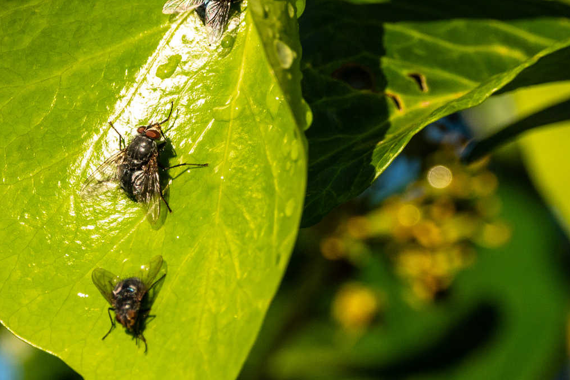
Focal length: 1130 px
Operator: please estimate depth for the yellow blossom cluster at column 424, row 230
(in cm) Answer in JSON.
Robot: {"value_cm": 17.1}
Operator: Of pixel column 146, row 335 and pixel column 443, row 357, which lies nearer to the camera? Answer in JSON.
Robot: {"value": "pixel column 146, row 335"}
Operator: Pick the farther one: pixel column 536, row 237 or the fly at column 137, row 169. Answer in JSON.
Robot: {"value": "pixel column 536, row 237"}
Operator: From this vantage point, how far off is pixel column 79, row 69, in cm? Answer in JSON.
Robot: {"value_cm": 10.2}
